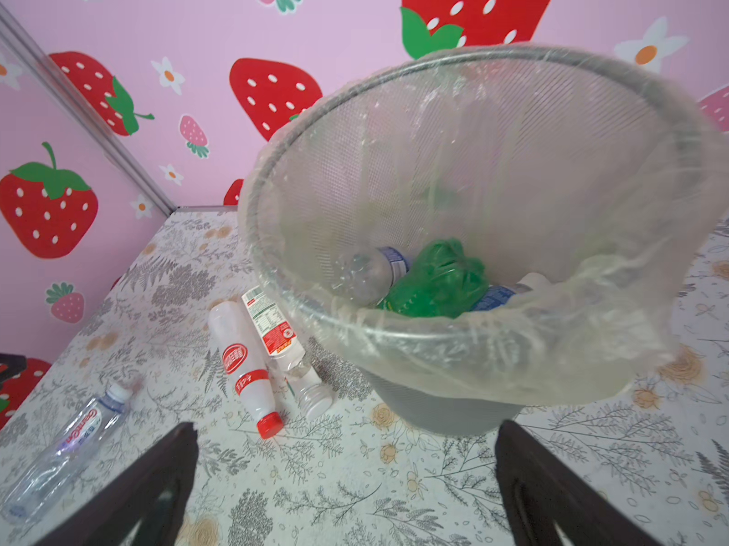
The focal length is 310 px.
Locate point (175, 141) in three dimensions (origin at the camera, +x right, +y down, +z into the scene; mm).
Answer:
(-432, -281, 667)

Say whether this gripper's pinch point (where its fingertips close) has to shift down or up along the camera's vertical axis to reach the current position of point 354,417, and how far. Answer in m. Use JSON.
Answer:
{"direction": "down", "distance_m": 0.125}

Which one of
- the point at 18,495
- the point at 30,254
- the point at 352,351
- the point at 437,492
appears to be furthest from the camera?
the point at 30,254

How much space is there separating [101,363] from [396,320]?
68.4 centimetres

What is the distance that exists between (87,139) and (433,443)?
0.918m

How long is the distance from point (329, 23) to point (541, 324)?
478 mm

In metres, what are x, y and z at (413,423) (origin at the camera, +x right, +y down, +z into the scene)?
(0.054, 0.160, 0.356)

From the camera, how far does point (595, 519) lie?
6.3 cm

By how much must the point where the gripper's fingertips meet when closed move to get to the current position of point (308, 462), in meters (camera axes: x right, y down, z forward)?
(-0.063, 0.169, 0.283)

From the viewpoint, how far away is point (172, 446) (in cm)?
8.1

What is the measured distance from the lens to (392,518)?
1.079ft

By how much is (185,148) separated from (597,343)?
805 millimetres

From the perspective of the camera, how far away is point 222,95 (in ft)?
1.811

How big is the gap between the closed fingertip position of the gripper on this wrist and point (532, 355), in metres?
0.075

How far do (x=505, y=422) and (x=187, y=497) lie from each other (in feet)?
0.318

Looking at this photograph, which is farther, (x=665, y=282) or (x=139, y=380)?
(x=139, y=380)

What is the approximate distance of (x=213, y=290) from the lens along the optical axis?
0.594 meters

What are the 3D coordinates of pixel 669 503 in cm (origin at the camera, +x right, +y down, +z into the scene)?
(26.9, 19.1, 29.3)

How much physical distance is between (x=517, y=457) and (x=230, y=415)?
1.472 feet

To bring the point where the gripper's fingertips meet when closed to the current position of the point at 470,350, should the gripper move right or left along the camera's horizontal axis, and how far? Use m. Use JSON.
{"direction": "right", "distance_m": 0.047}

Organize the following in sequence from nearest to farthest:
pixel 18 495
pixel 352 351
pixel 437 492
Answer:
pixel 352 351, pixel 437 492, pixel 18 495

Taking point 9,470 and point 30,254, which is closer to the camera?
point 9,470

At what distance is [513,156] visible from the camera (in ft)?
0.959

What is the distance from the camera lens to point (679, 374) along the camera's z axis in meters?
0.346

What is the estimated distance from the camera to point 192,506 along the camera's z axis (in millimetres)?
380

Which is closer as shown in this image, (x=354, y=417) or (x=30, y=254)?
(x=354, y=417)

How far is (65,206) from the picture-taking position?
639 mm
